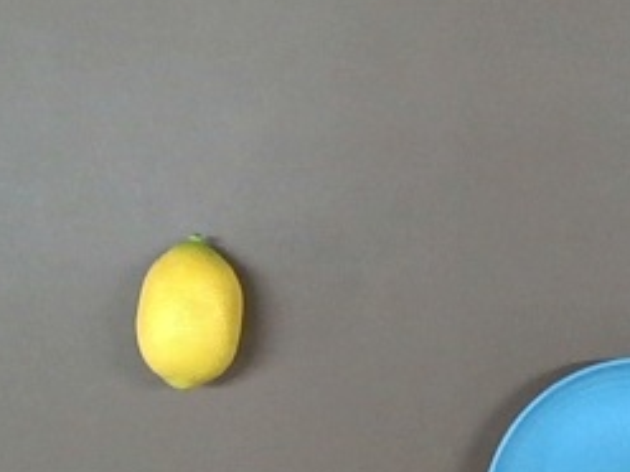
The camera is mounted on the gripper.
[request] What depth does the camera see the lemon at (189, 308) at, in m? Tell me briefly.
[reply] Relative to the camera, the lemon at (189, 308) sits at a depth of 0.567 m.
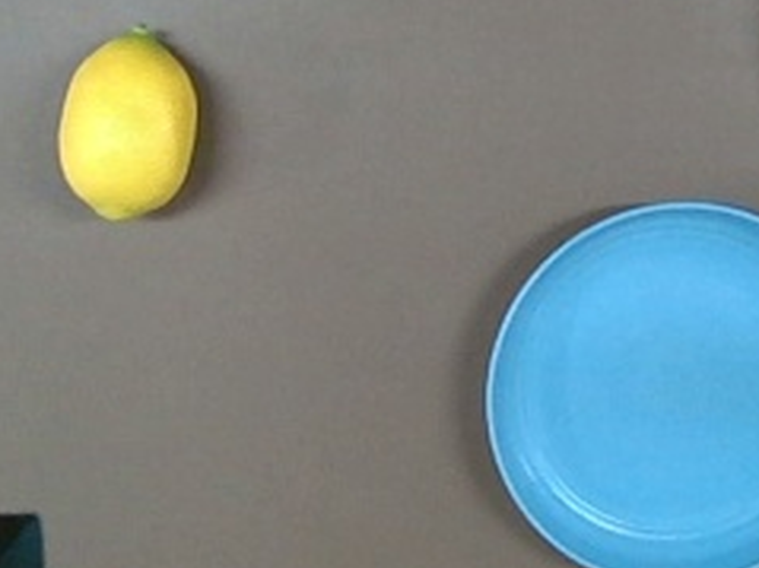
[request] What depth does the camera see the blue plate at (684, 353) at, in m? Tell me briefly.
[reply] Relative to the camera, the blue plate at (684, 353) sits at a depth of 0.640 m.
